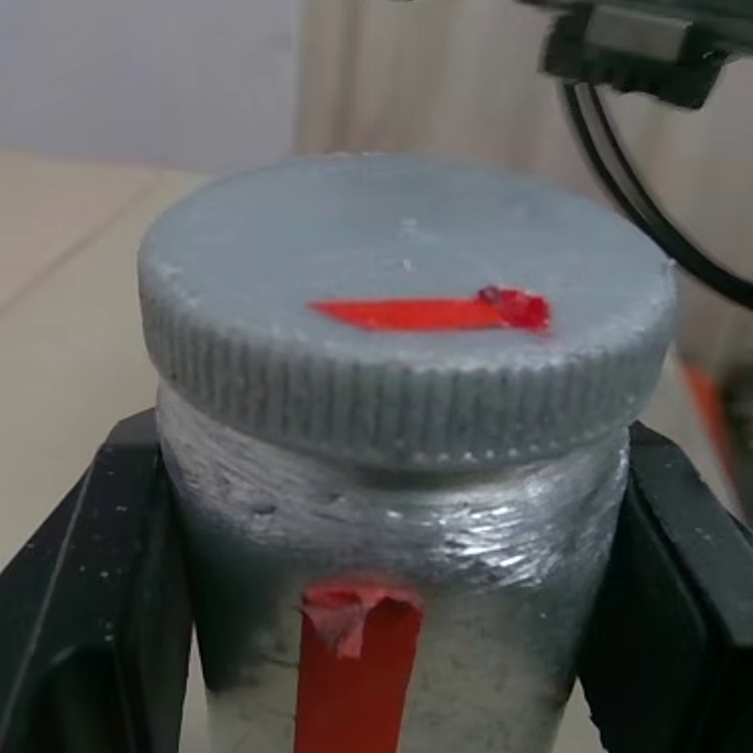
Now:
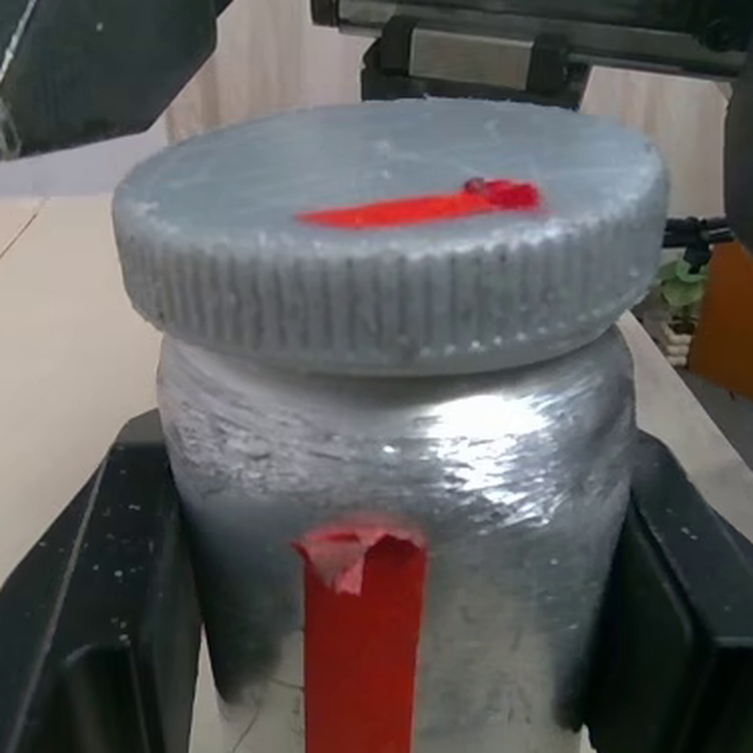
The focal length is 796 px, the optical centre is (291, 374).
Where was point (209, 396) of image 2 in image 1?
moved
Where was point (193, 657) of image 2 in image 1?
on the gripper
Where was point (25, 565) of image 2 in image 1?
on the gripper
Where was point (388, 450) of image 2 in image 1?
moved
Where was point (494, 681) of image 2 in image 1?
moved
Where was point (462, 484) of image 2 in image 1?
moved
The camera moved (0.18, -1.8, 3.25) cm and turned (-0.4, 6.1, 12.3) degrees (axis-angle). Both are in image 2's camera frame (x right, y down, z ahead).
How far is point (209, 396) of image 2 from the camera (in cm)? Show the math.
Match in image 1: it moved, so can't triangulate
Depth: about 6.4 cm
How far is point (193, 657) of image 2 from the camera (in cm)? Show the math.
Match in image 1: it moves with the camera, so can't triangulate
Depth: about 7.8 cm
